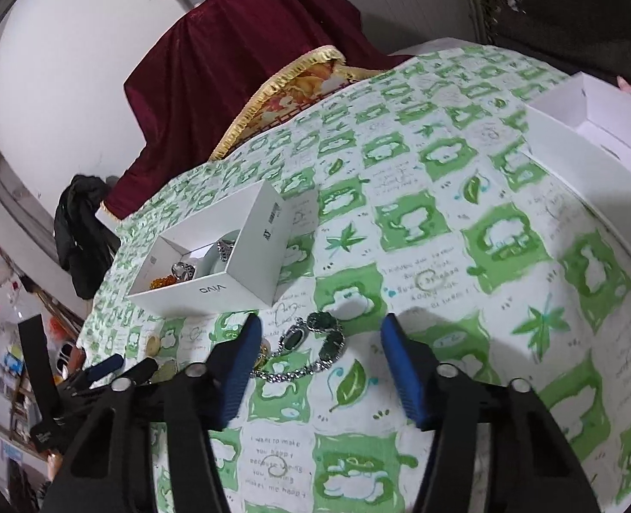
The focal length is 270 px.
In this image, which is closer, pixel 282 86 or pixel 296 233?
pixel 296 233

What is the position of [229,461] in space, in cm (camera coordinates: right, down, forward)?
(-5.2, 12.3, 11.8)

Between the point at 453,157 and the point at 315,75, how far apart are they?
34.3 cm

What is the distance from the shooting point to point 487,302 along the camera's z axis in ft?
0.344

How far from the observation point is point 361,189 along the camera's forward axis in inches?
7.94

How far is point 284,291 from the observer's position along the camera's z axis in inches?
7.17

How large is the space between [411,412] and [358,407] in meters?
0.046

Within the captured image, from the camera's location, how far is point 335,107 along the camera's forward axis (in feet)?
1.151

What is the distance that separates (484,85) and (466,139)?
13.0 centimetres

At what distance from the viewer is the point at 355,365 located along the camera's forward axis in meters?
0.124

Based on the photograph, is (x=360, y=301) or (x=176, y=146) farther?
(x=176, y=146)

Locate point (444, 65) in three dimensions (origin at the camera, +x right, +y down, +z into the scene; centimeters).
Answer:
(19.5, -29.0, 28.8)

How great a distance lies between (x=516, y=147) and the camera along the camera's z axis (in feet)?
0.460

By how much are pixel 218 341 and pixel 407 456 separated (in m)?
0.152

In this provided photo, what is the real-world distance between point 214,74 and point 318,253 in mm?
411

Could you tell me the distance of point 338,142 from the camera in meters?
0.272

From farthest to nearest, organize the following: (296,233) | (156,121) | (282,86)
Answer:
(156,121), (282,86), (296,233)

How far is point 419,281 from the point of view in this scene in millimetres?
132

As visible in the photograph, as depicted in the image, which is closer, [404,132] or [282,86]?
[404,132]

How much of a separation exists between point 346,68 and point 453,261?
40.5 cm

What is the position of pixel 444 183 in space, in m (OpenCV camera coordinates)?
(0.088, -0.049, 0.161)

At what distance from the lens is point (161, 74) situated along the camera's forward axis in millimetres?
352

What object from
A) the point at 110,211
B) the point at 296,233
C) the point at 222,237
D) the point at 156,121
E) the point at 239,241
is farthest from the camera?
the point at 110,211
